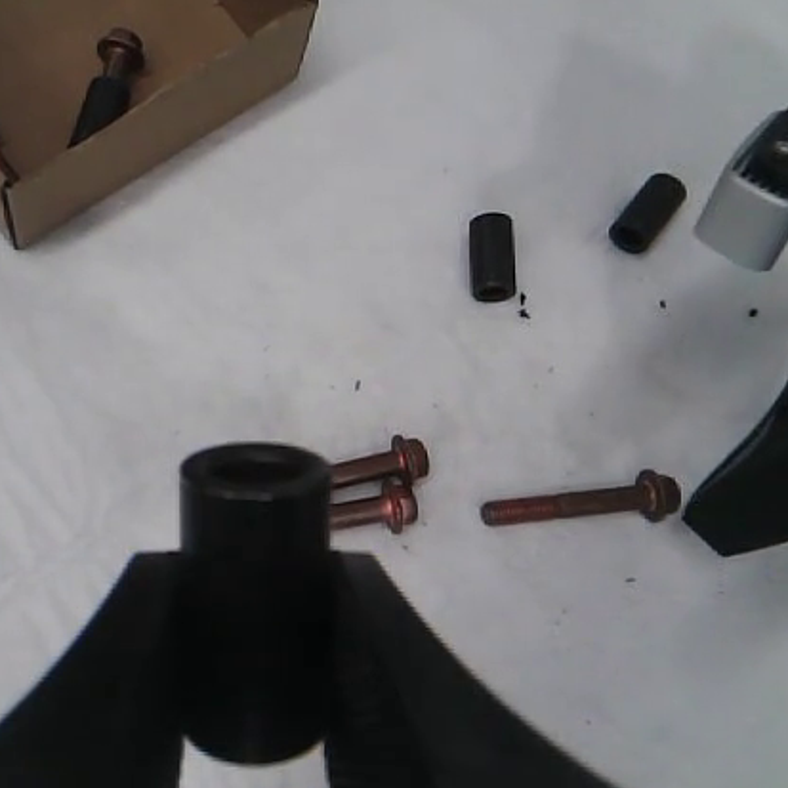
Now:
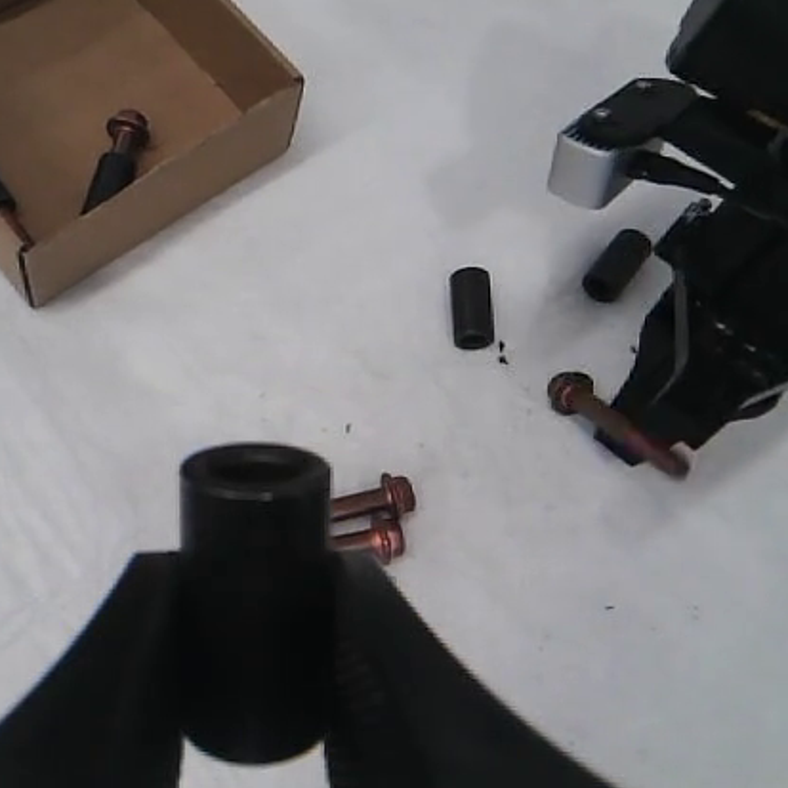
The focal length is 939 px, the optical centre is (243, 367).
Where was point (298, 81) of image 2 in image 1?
[311, 0]
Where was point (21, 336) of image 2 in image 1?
[4, 281]
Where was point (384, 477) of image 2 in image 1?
[396, 440]
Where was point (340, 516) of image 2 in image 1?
[349, 480]
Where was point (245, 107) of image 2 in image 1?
[251, 30]
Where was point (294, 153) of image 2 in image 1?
[304, 81]
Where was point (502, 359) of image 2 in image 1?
[523, 313]
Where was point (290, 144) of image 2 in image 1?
[299, 70]
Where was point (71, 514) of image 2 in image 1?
[59, 475]
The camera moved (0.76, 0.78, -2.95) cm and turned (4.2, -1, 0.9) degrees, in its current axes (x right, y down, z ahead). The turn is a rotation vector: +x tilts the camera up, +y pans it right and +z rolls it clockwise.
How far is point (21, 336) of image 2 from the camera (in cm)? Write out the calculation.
Same point in image 1: (4, 281)
Lens distortion: small
Corrected for the turn = (4, 281) rotated by (-4.2, 1, -0.9) degrees = (21, 354)
Disparity in y = 354 − 336 = 18 px
Pixels from centre = 354 − 367 = -13 px
Depth = (focal length × move down − pixels from centre × move ahead) ÷ disparity = (939 × 0.78 − (-13) × (-2.95)) ÷ 18 = (732.42 − 38.35) ÷ 18 = 694.07 ÷ 18 = 38.6 cm
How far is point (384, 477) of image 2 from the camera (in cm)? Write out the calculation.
Same point in image 1: (396, 440)
Lens distortion: small
Corrected for the turn = (396, 440) rotated by (-4.2, 1, -0.9) degrees = (416, 508)
Disparity in x = 416 − 384 = 32 px
Pixels from centre = 416 − 243 = 173 px
Depth = (focal length × move right − pixels from centre × move ahead) ÷ disparity = (939 × 0.76 − 173 × (-2.95)) ÷ 32 = (713.64 − (-510.35)) ÷ 32 = 1223.99 ÷ 32 = 38.2 cm
